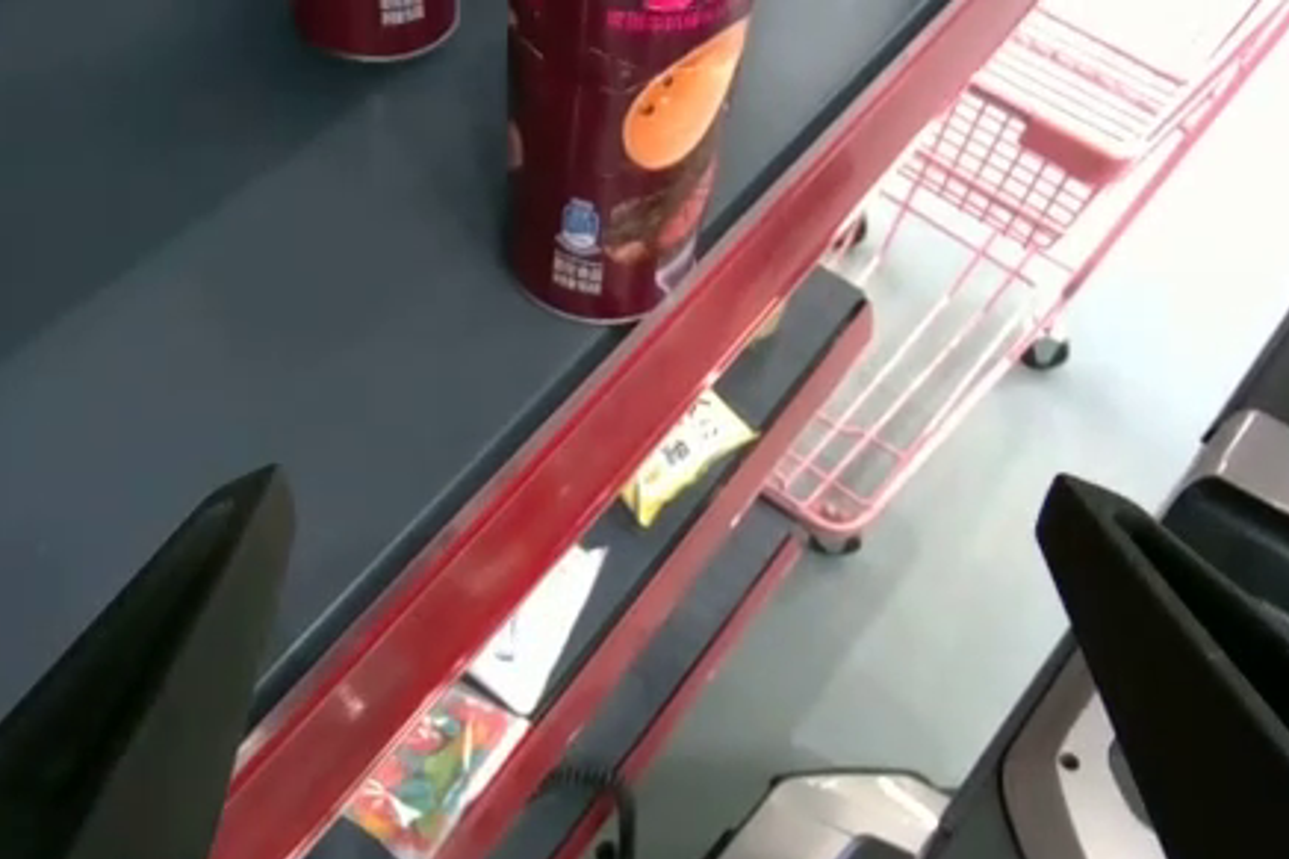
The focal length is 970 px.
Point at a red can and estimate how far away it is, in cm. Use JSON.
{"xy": [623, 63], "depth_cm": 24.3}
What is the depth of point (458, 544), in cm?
28.9
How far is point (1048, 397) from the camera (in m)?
1.565
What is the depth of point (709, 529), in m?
0.802
